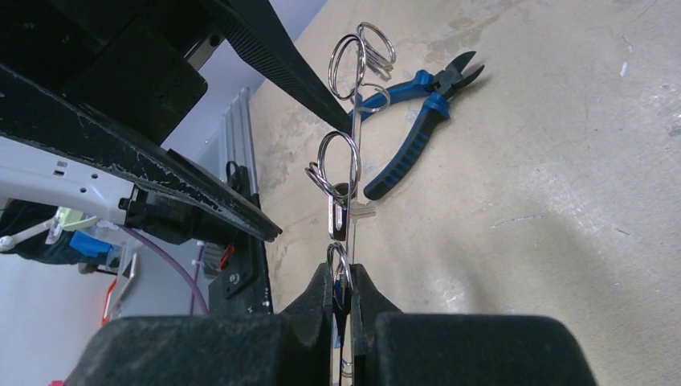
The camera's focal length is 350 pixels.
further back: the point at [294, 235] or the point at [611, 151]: The point at [294, 235]
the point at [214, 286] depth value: 19.5 inches
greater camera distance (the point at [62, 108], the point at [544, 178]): The point at [544, 178]
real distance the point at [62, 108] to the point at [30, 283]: 107.7 inches
